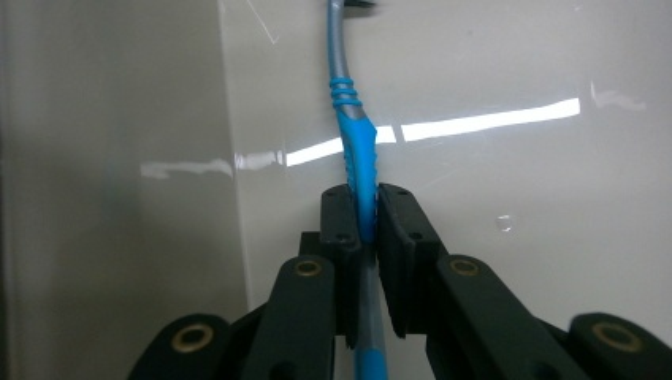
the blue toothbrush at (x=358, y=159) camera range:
4 in
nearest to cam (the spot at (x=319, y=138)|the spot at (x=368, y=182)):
the spot at (x=368, y=182)
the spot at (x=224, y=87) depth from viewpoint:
5 in
